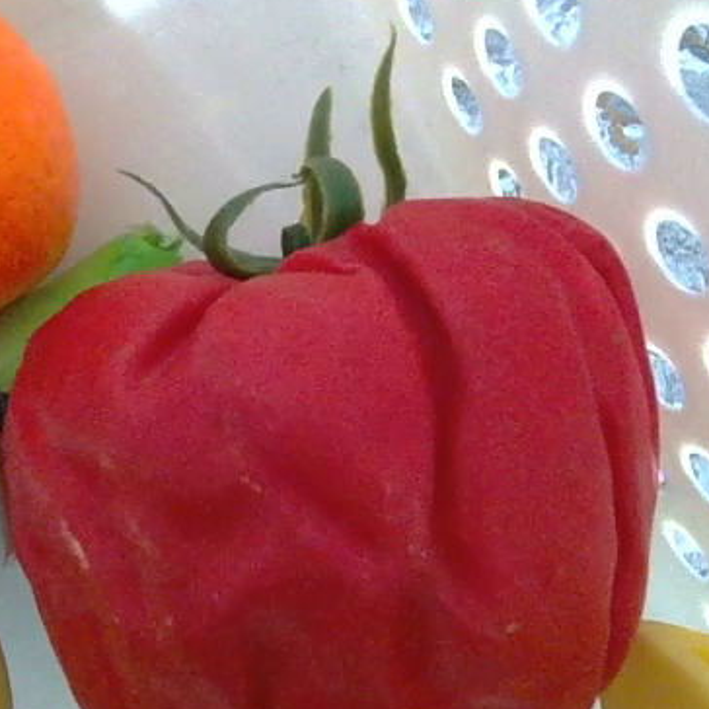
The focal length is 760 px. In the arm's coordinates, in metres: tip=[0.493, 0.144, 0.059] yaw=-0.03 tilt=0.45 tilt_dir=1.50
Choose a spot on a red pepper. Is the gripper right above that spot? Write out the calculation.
Red pepper: at (335, 513)
Where the gripper would land: (307, 664)
Gap right in the image: about 0.002 m
Gap up in the image: about 0.023 m
Image right, in the arm's axes = (cos(yaw), sin(yaw)) = (cos(-0.03), sin(-0.03)) = (1.000, -0.030)
Image up, in the arm's axes = (-sin(yaw), cos(yaw)) = (0.030, 1.000)
Move = gap right * image right + gap up * image up = 0.002 * (1.000, -0.030) + 0.023 * (0.030, 1.000) = (0.003, 0.023) m
Goal = tip + move = (0.493, 0.144) + (0.003, 0.023) = (0.496, 0.167) m
Distance to move = sqrt(0.003^2 + 0.023^2) = 0.023 m
Lined up (within 0.02 m)? 0.023 >= 0.02, so no
